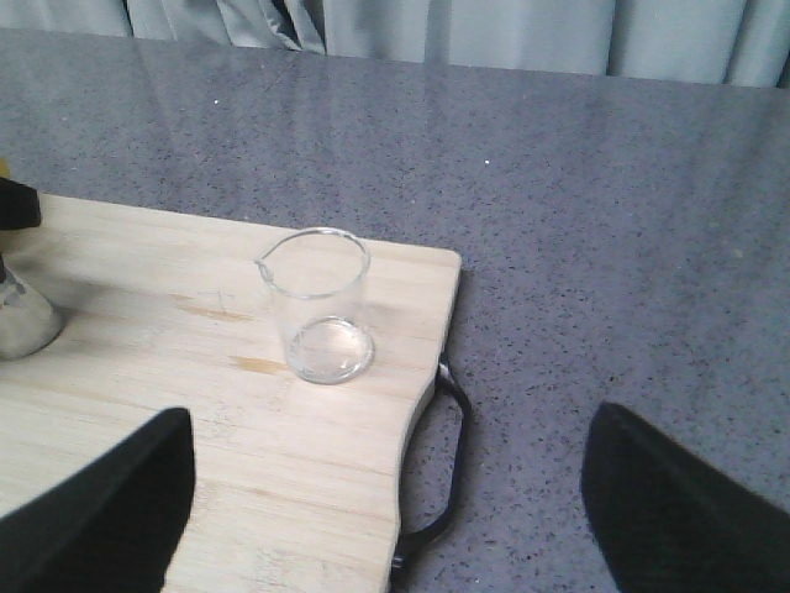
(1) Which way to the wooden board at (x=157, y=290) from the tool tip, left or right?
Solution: left
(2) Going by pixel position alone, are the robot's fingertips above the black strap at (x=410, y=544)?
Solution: yes
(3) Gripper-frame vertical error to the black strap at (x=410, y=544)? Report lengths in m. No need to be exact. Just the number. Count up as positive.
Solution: -0.11
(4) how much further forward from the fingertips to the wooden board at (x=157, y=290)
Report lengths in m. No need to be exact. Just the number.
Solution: 0.23
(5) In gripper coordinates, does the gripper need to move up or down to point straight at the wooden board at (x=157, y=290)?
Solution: down
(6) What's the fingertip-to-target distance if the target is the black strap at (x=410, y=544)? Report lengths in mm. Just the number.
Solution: 141
